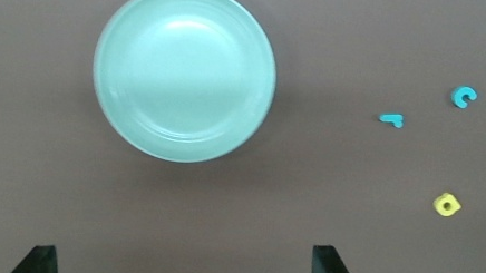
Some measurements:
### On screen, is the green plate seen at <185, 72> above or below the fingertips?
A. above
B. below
A.

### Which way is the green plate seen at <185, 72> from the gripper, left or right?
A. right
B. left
B.

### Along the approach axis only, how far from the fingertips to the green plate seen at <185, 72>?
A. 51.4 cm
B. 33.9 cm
B.

